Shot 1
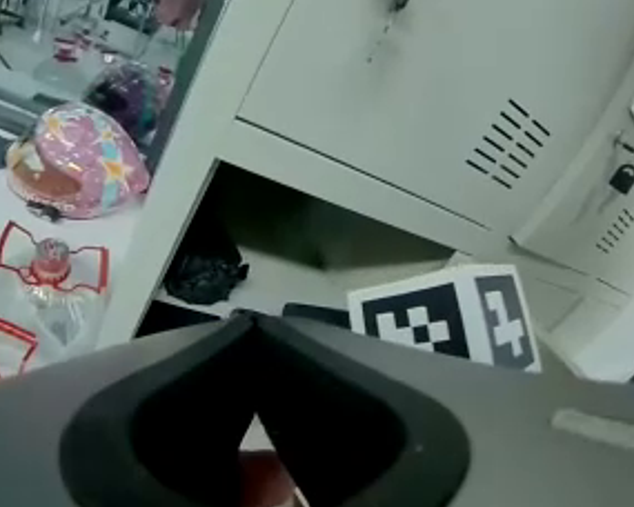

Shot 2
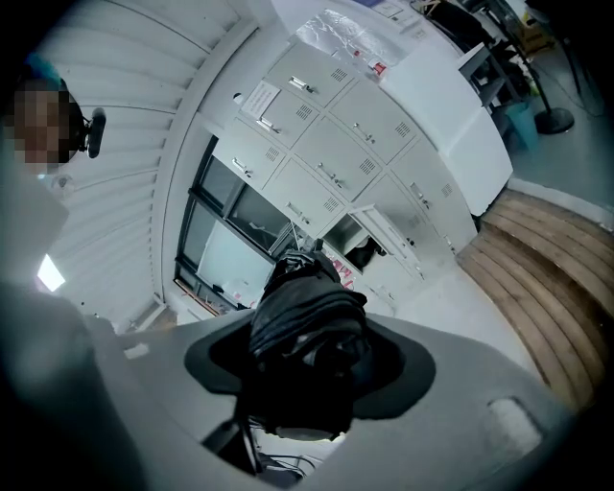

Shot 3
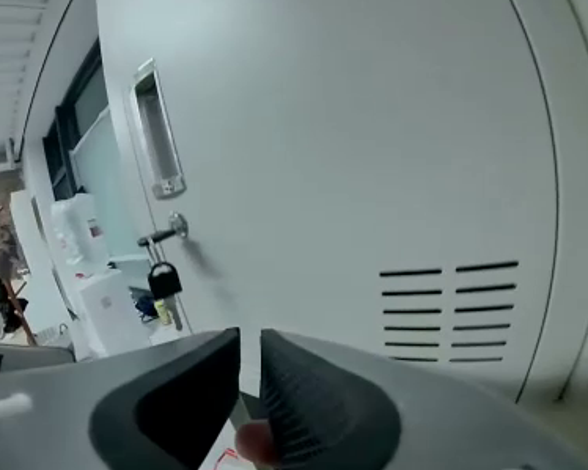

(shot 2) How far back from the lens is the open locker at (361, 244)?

Approximately 950mm

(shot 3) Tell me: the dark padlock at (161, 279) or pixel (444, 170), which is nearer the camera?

Pixel (444, 170)

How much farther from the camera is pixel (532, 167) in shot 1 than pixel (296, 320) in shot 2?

189mm

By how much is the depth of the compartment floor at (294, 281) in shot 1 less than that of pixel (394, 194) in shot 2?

222mm

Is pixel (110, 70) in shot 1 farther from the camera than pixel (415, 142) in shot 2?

Yes

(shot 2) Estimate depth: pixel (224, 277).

Approximately 2277mm

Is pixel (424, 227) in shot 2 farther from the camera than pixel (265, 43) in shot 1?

Yes

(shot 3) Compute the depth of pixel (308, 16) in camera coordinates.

Approximately 84mm

